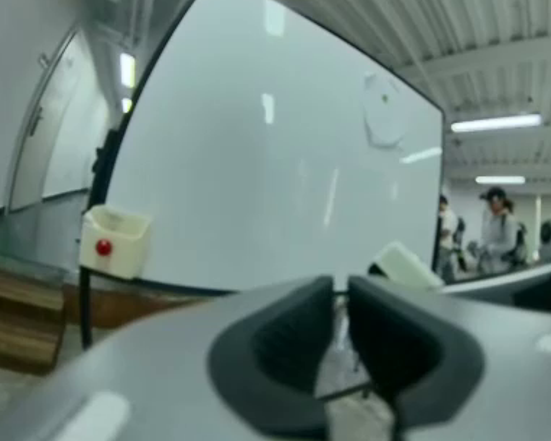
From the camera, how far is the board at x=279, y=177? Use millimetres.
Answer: I'd estimate 598 millimetres.
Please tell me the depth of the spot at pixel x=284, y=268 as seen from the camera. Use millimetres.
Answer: Maybe 633 millimetres.
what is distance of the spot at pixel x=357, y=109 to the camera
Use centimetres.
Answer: The depth is 64.8 centimetres.
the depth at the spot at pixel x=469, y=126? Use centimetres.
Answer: 185.4 centimetres, roughly.
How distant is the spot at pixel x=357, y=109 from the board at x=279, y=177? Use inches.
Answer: ~14.9 inches
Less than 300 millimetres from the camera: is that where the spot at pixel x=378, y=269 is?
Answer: yep
